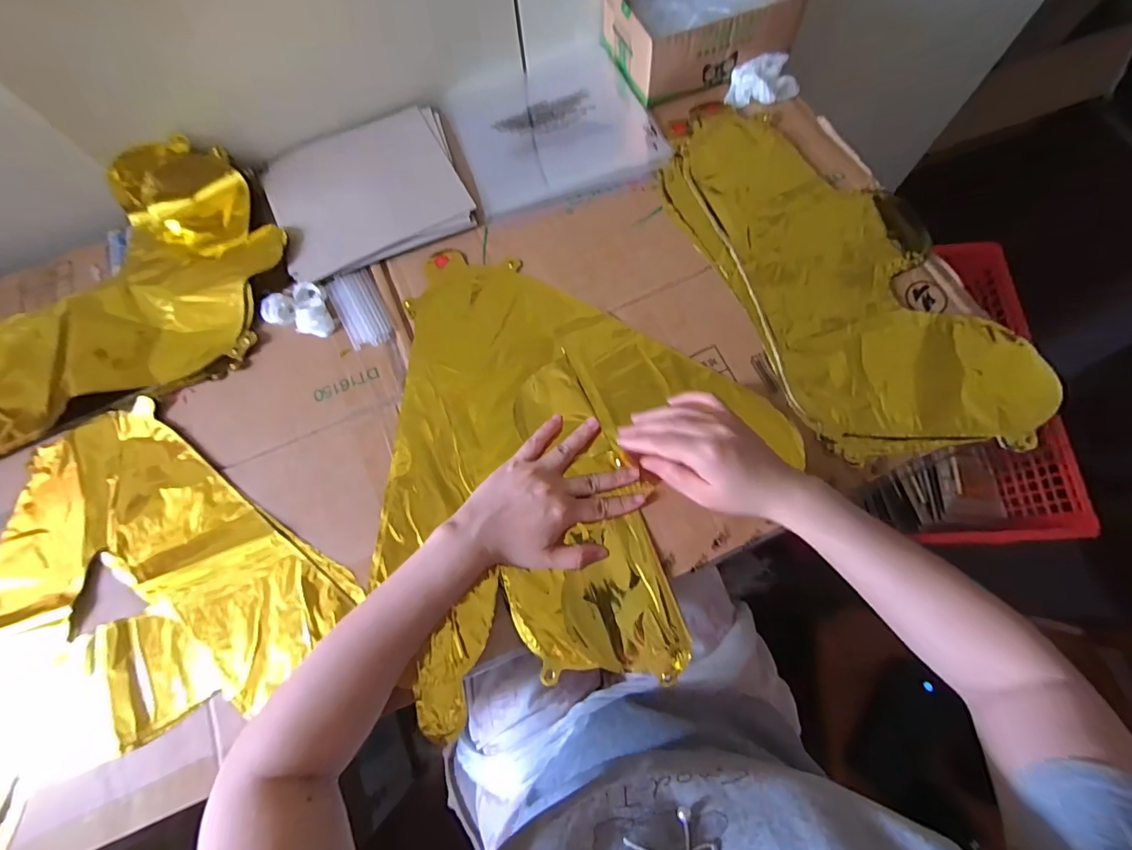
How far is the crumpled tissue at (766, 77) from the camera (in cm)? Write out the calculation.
Opposite edges: (728, 88), (799, 88)
Real span ≈ 7.9 cm
Span in the image = 799 - 728 = 71 px
Focal length ≈ 490 px
Depth = focal length · real span / span in the image = 490 · 7.9 / 71 = 54.5 cm
